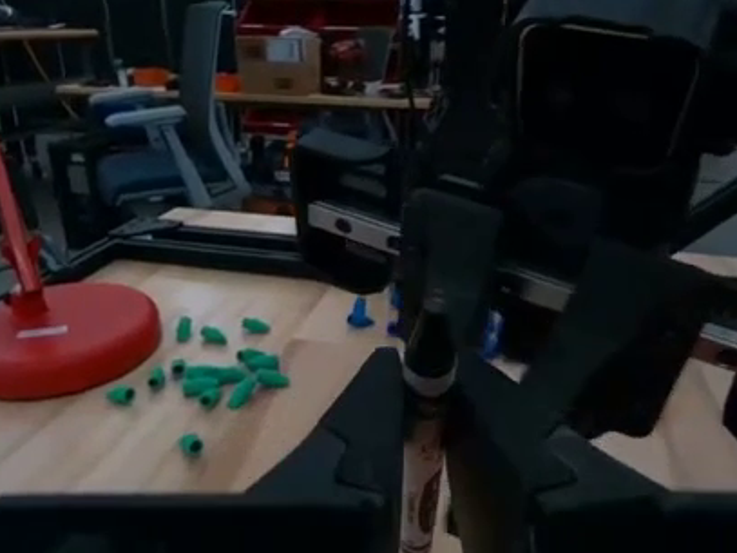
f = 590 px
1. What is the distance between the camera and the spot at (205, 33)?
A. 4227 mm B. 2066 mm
B.
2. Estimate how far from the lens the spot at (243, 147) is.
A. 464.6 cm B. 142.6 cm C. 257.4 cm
C.
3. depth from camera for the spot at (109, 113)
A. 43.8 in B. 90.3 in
B.
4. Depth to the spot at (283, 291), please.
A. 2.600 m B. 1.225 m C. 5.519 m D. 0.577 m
D.
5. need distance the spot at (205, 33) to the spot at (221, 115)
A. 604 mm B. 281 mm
B.
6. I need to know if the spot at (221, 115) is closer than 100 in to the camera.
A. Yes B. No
A.
